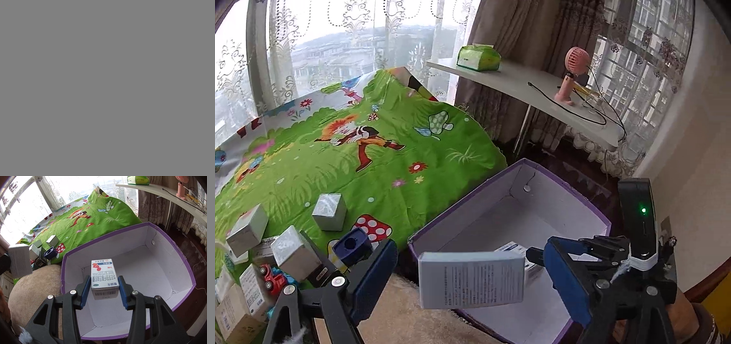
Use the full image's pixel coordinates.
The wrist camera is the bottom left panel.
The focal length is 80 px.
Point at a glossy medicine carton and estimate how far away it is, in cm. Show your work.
Position in the image: (104, 278)
Edges: (91, 280), (117, 277)
Size in the image = sqrt((117 - 91)**2 + (280 - 277)**2) = 26 px
True size ~ 3.7 cm
Depth = focal length * true size / size in the image = 80 * 3.7 / 26 = 11.4 cm
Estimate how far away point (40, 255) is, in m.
0.22
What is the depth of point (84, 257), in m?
0.26
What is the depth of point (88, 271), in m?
0.29
